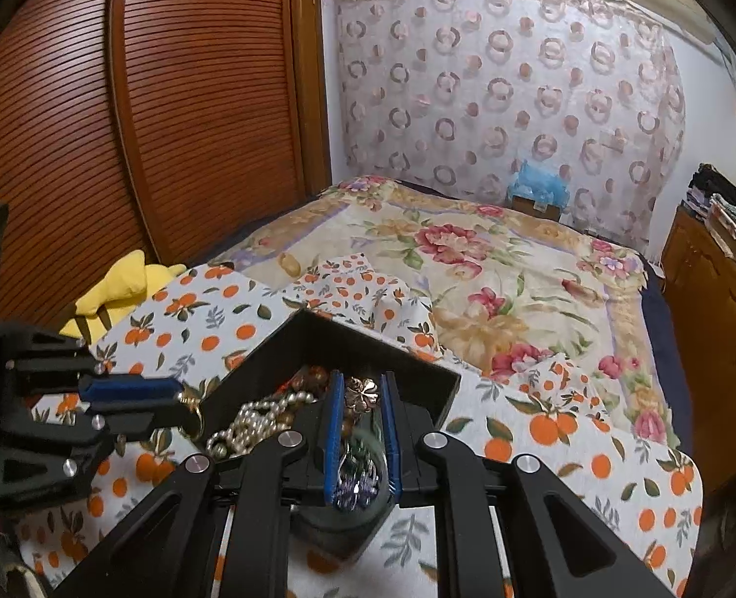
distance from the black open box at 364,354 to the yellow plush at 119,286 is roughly 23.7 inches
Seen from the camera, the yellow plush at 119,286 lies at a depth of 19.1 inches.
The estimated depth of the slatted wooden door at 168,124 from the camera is 24.7 inches.
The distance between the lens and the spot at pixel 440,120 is 64.6 inches.
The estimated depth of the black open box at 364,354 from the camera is 8.1 inches.
